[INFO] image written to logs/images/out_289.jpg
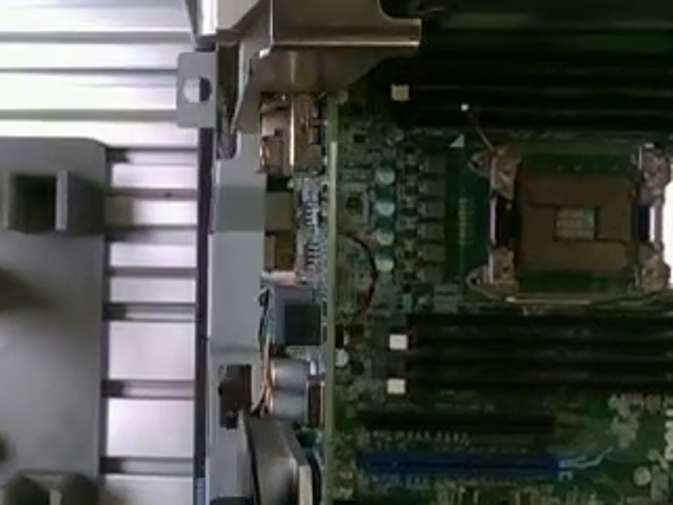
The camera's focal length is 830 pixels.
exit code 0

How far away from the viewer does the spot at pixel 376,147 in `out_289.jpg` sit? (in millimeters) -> 406
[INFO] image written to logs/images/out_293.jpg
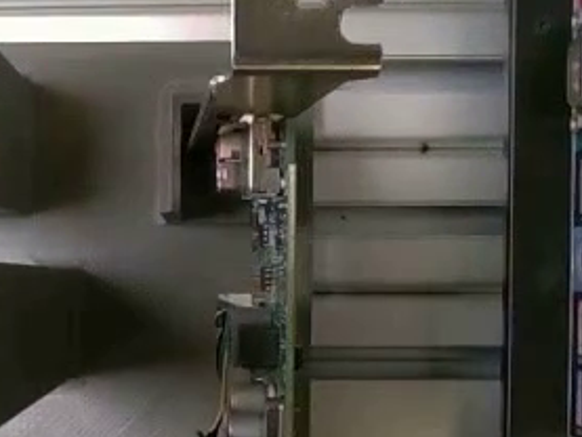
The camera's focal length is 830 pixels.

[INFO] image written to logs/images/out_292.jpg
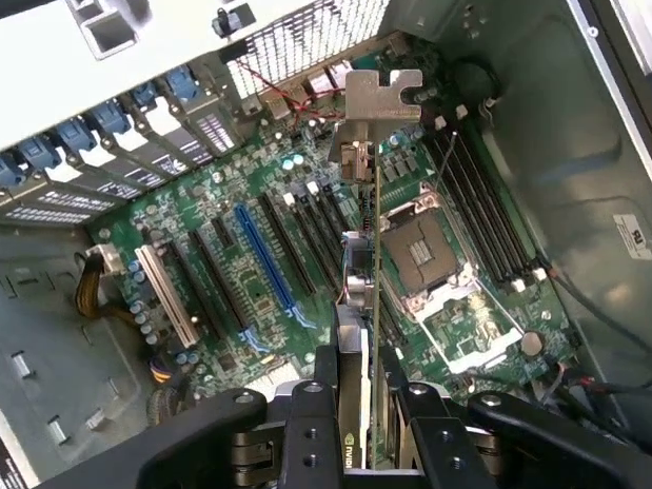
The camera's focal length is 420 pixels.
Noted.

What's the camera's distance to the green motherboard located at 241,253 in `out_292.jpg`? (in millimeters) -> 336
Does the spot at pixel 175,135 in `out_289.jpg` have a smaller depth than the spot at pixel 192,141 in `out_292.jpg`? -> No
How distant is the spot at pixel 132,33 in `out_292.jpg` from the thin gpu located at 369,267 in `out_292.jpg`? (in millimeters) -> 301
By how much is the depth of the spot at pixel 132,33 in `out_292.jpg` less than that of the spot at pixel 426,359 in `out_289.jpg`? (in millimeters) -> 69
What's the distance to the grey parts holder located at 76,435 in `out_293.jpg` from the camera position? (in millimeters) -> 218
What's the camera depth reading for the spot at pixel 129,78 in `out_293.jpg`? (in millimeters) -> 228
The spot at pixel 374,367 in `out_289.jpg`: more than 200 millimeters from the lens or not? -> Yes
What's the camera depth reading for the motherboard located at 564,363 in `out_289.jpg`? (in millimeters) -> 407
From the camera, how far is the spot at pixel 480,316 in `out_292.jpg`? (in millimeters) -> 347
